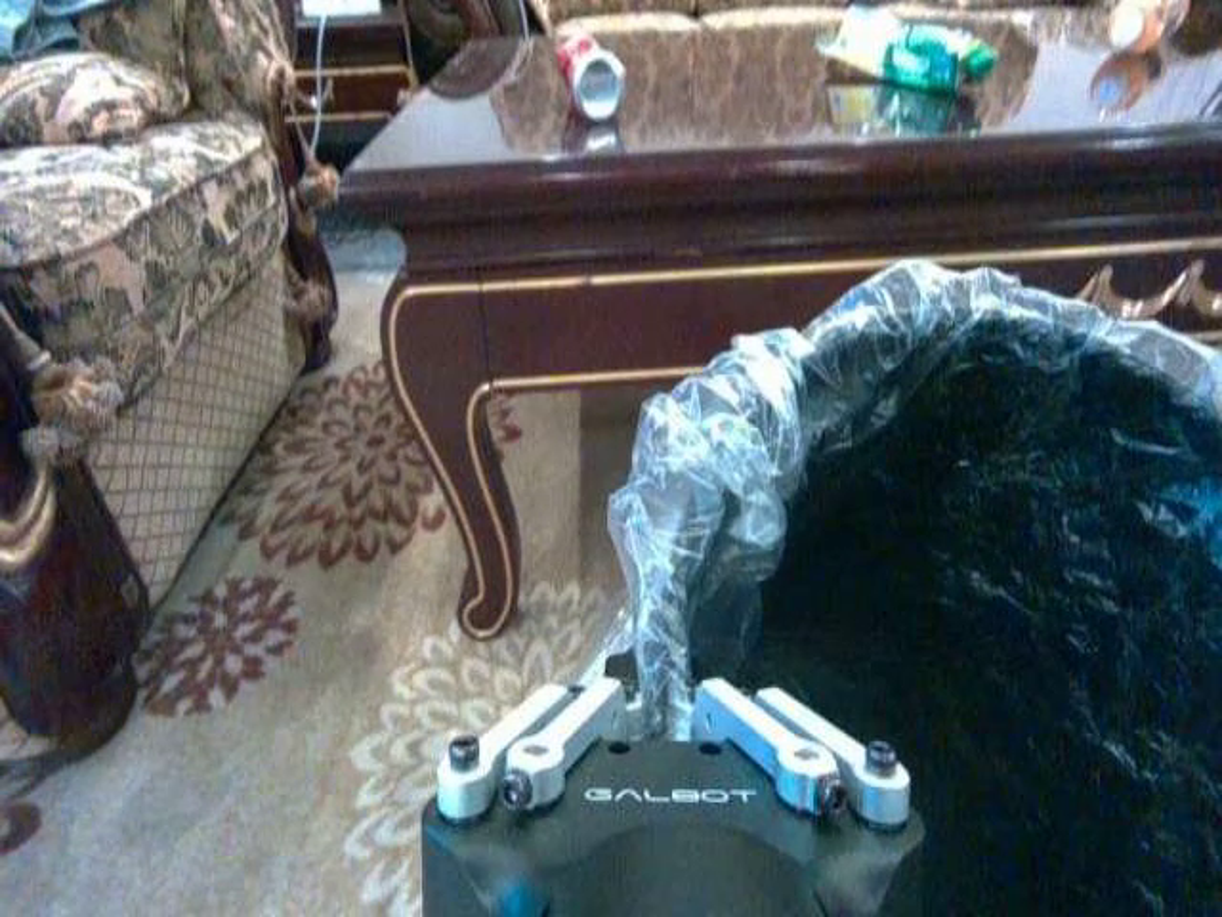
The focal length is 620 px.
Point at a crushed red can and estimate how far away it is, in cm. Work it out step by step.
Location: (592, 71)
Opposite edges: (567, 84), (623, 65)
Size in the image = √((623 − 567)² + (84 − 65)²) = 59 px
Real size ≈ 6.5 cm
Distance = focal length × real size / size in the image = 620 × 6.5 / 59 = 68.3 cm
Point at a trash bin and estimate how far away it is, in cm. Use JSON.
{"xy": [927, 514], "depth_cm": 25.5}
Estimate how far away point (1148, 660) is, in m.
0.218
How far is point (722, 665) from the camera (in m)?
0.190
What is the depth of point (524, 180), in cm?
63.1
